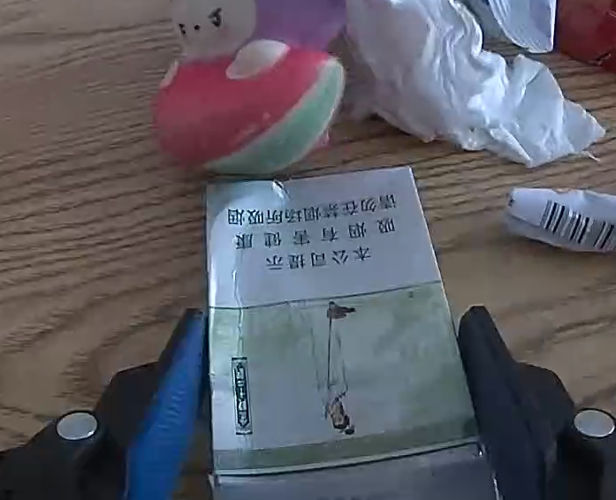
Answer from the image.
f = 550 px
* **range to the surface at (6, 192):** 16.1 cm.
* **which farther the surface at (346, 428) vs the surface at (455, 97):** The surface at (455, 97).
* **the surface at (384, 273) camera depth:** 12.4 cm.
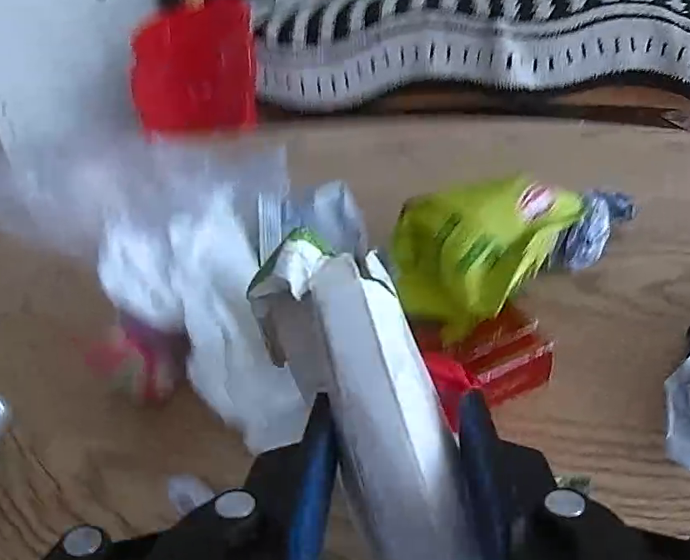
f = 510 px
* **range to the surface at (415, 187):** 34.1 cm.
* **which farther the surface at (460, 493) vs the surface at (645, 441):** The surface at (645, 441).
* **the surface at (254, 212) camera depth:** 22.7 cm.
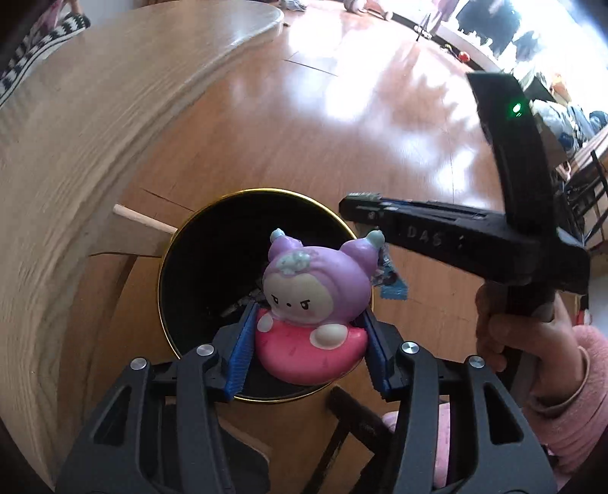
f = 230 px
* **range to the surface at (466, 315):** 59.1 cm.
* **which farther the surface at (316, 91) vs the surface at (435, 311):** The surface at (316, 91).
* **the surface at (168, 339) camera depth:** 18.8 cm.
